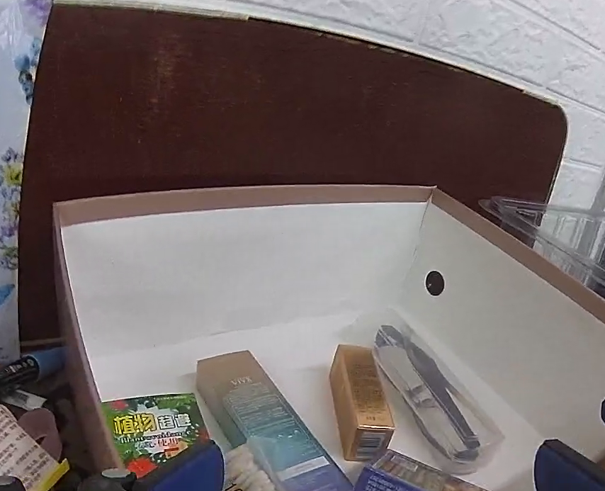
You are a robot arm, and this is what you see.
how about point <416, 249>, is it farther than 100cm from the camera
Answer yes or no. No.
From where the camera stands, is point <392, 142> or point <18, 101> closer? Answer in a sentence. Between point <392, 142> and point <18, 101>, the one more in the foreground is point <18, 101>.
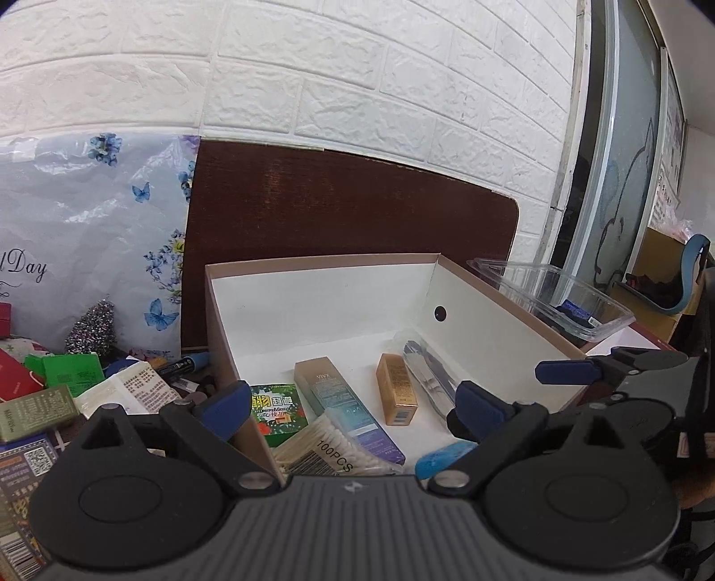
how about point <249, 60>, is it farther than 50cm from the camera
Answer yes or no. No.
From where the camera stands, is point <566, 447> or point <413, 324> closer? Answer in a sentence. Between point <566, 447> and point <413, 324>, the one more in the foreground is point <566, 447>.
